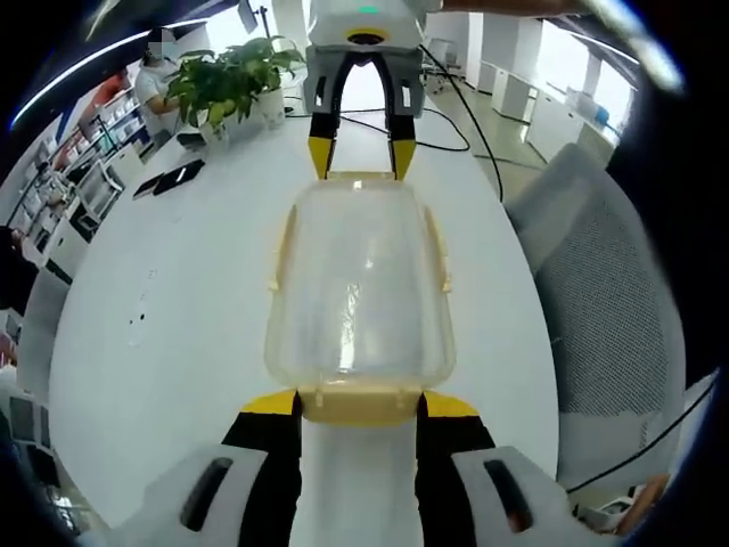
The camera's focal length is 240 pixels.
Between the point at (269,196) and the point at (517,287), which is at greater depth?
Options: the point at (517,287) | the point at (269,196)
the point at (269,196)
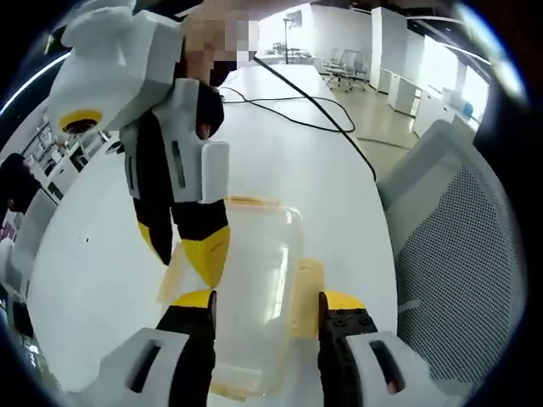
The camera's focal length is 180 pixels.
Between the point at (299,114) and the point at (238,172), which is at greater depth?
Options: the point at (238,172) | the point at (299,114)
the point at (299,114)
